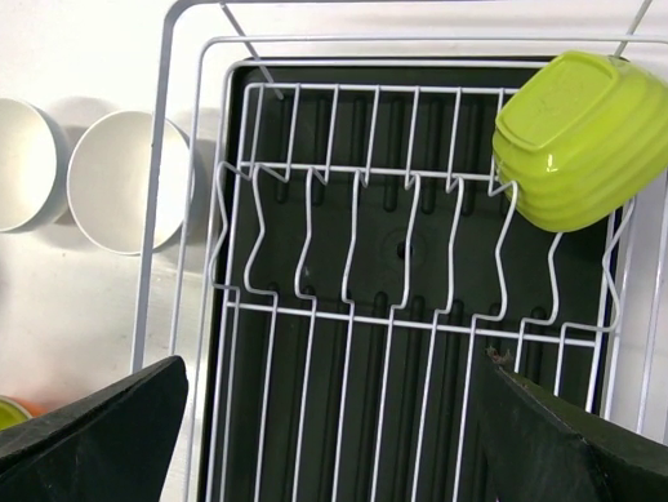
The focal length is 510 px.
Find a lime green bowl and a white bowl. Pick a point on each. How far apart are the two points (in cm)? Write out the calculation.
Lime green bowl: at (587, 134), depth ≈ 25.9 cm
White bowl: at (5, 149), depth ≈ 46.6 cm
Gap in the image plane ≈ 44.5 cm
Depth gap = 46.6 − 25.9 = 20.7 cm
Total distance = √(gap in the image plane² + depth gap²) = √(44.5² + 20.7²) = 49.1 cm
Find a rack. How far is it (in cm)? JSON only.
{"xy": [243, 297], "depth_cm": 39.7}
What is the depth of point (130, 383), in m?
0.119
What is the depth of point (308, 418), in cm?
38.6
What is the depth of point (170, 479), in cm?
47.4
